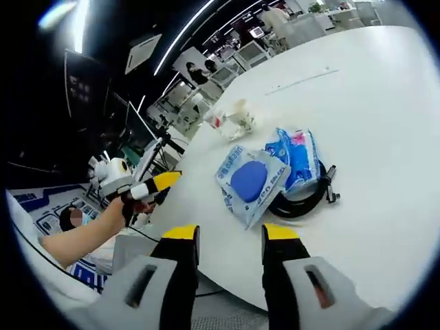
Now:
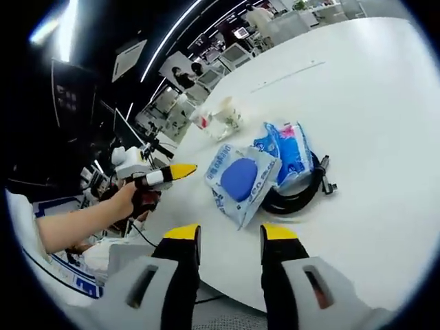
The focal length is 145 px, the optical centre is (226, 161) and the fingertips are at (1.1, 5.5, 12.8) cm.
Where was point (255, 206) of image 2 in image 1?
[263, 209]
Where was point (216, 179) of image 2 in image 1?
[227, 179]
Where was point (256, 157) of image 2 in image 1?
[266, 161]
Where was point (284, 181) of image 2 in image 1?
[291, 187]
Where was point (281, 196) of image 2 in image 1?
[288, 200]
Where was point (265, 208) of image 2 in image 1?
[272, 211]
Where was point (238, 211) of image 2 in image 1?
[246, 211]
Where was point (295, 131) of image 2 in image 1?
[306, 139]
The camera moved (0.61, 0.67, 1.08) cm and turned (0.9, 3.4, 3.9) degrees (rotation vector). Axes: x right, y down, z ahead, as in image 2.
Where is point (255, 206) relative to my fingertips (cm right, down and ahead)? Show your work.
Same point in image 1: (263, 209)
Lens distortion: small
With the camera's turn undone = (263, 209) rotated by (-0.9, -3.4, -3.9) degrees = (257, 209)
Disparity in y = 209 - 206 = 3 px, too small to triangulate
Depth by eye: about 17.1 cm
Right of the camera: about 3.6 cm
Down from the camera: about 5.6 cm
Offset = (right, down, depth) - fingertips = (3.6, 5.6, 17.1) - (1.1, 5.5, 12.8) = (2.5, 0.1, 4.3) cm
Between the fingers? no
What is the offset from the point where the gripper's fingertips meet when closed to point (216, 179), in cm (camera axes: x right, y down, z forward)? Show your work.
Same point in image 1: (227, 179)
Lens distortion: small
With the camera's turn undone = (227, 179) rotated by (-0.9, -3.4, -3.9) degrees = (220, 182)
Disparity in x = 220 - 216 = 4 px, too small to triangulate
Depth by eye: about 32.0 cm
Right of the camera = (x - centre x) * depth / focal length = (216 - 226) * 32.0 / 145 = -2.2 cm
Down from the camera = (y - centre y) * depth / focal length = (179 - 161) * 32.0 / 145 = 4.0 cm
Offset = (right, down, depth) - fingertips = (-2.2, 4.0, 32.0) - (1.1, 5.5, 12.8) = (-3.3, -1.5, 19.2) cm
Between the fingers? no
